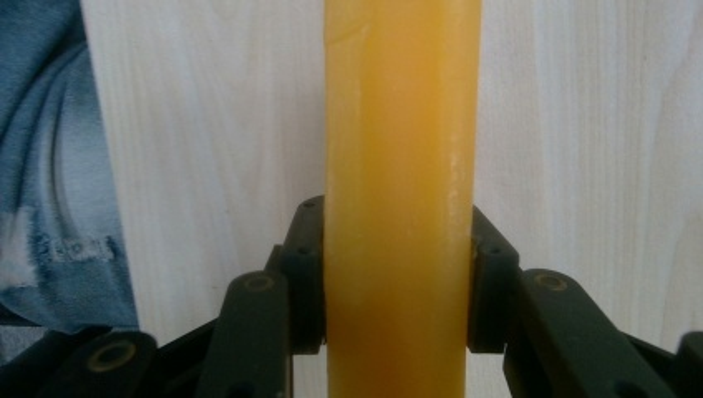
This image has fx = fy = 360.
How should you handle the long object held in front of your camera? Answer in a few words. Grip it firmly but gently by its sides.
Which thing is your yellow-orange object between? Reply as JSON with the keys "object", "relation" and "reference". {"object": "yellow-orange object", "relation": "between", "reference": "black gripper fingers"}
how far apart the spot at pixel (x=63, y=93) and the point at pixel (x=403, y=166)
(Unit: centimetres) ~21.4 cm.
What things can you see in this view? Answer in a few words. A yellow-orange bar, black gripper fingers, a pale wood-grain surface and blue denim.
